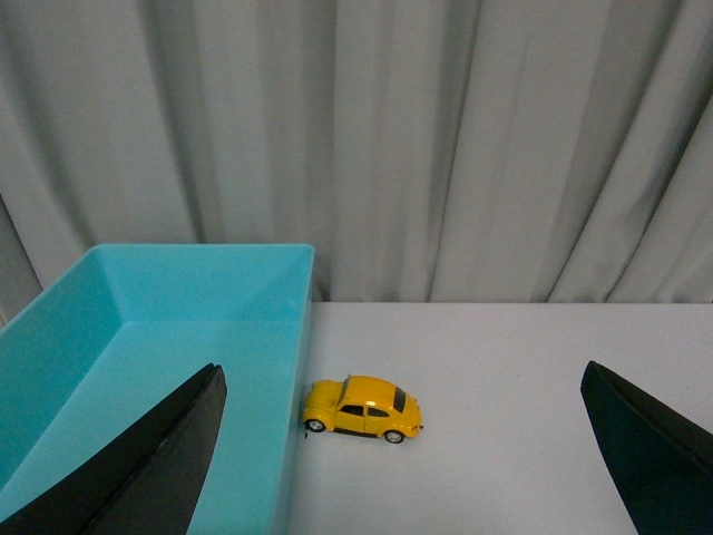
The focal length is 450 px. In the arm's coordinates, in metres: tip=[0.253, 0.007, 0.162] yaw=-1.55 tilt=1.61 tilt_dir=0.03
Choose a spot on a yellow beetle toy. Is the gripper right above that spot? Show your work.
Yellow beetle toy: pixel (363, 406)
Spot straight below the gripper: below the picture
Offset right in the picture: about 0.002 m
Offset up in the picture: about 0.204 m
Picture right, in the arm's axes = (cos(yaw), sin(yaw)) = (cos(-1.55), sin(-1.55)) = (0.021, -1.000)
Picture up, in the arm's axes = (-sin(yaw), cos(yaw)) = (1.000, 0.021)
Move = offset right * picture right + offset up * picture up = 0.002 * (0.021, -1.000) + 0.204 * (1.000, 0.021) = (0.204, 0.002) m
Goal = tip + move = (0.253, 0.007) + (0.204, 0.002) = (0.457, 0.009) m
Distance to move = sqrt(0.204^2 + 0.002^2) = 0.204 m
Lined up (within 0.02 m)? 0.204 >= 0.02, so no
